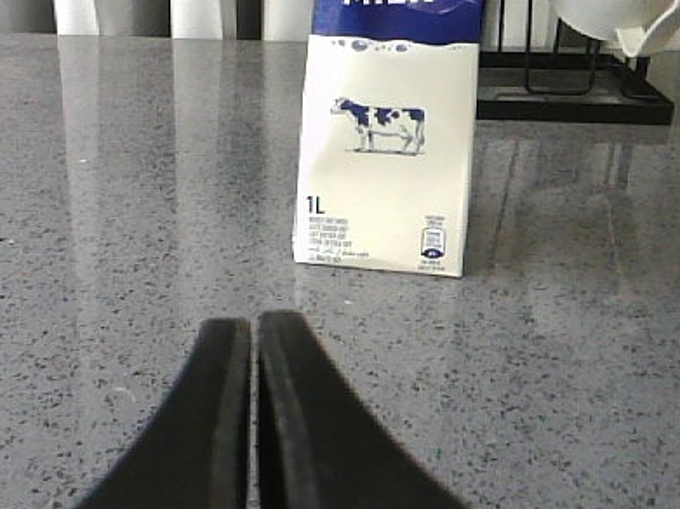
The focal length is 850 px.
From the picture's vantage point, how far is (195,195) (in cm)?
45.3

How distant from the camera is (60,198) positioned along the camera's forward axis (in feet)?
1.45

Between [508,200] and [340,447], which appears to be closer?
[340,447]

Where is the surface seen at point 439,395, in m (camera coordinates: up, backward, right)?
(-0.049, -0.316, 0.035)

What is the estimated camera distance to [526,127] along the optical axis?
22.07 inches

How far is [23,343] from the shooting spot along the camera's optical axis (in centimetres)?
33.0

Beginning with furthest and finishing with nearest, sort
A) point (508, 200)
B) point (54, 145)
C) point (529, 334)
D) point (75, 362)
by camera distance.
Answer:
point (54, 145), point (508, 200), point (529, 334), point (75, 362)

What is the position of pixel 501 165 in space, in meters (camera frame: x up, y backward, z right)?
(0.052, -0.505, 0.094)

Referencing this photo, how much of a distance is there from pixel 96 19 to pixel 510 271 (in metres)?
0.50

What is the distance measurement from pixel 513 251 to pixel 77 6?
501mm

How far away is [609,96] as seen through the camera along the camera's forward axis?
594 mm

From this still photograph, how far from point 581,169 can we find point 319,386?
1.436 feet

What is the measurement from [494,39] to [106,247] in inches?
16.99

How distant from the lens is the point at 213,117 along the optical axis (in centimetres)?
55.9

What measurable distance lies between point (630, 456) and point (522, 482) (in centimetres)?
4.0

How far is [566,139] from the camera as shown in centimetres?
54.4

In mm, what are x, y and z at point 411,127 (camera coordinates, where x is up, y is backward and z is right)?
(54, -359, 30)

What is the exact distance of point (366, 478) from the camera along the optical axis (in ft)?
0.25

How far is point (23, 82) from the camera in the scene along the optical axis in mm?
618

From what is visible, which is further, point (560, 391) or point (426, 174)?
point (426, 174)

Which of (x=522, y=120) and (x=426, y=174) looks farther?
(x=522, y=120)

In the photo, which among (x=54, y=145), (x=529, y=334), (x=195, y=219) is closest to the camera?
(x=529, y=334)

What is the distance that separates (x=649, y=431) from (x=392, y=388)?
8.6 centimetres
